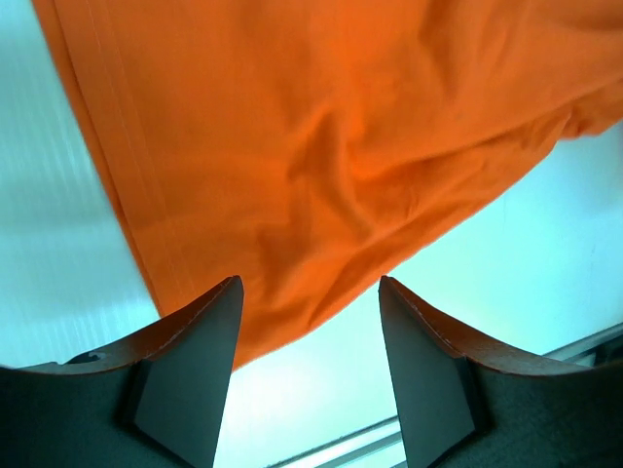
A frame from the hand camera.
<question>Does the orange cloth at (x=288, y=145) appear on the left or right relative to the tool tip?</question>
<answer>Left!</answer>
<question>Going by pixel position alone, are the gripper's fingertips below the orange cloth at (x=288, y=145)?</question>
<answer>Yes.</answer>
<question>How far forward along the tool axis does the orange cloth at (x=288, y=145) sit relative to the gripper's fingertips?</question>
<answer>Roughly 6.6 centimetres ahead of the tips.</answer>
